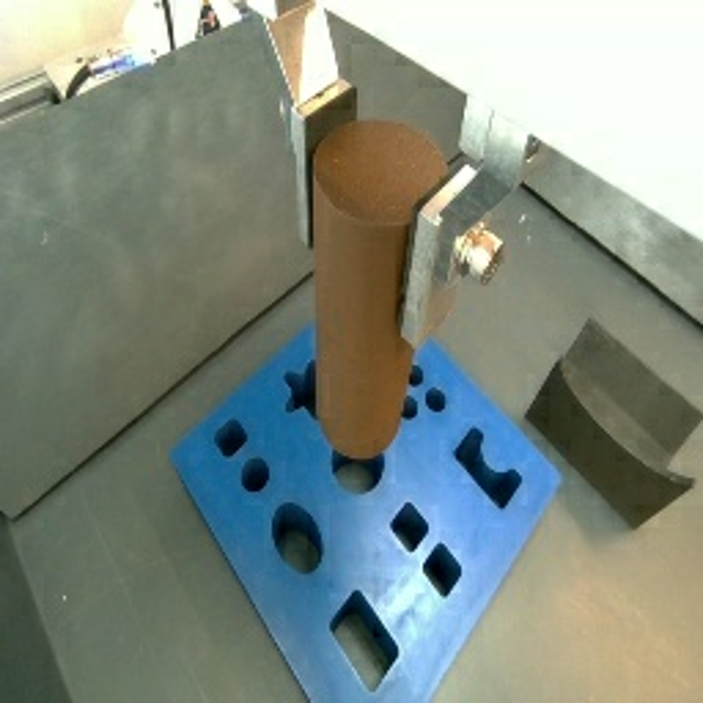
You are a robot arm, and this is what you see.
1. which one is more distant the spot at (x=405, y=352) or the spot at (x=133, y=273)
the spot at (x=133, y=273)
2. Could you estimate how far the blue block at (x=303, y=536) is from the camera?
366 millimeters
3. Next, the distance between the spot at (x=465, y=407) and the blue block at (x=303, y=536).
163 millimeters
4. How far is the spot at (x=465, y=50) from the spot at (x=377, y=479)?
325 millimeters
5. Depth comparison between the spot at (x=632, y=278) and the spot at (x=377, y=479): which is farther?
the spot at (x=632, y=278)
